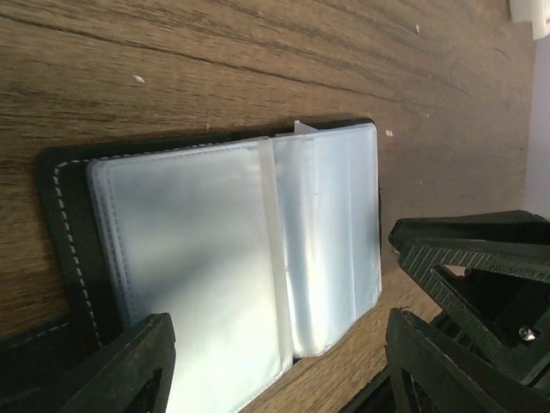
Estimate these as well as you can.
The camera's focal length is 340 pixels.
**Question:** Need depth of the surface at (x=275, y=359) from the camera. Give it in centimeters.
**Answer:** 13.5 cm.

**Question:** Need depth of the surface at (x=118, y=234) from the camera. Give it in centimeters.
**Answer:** 8.8 cm.

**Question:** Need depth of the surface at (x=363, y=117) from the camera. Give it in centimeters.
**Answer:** 18.3 cm.

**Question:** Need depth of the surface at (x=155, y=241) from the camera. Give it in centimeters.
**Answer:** 9.5 cm.

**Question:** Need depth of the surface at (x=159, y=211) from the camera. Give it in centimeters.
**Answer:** 9.6 cm.

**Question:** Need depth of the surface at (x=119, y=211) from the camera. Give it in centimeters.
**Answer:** 8.8 cm.

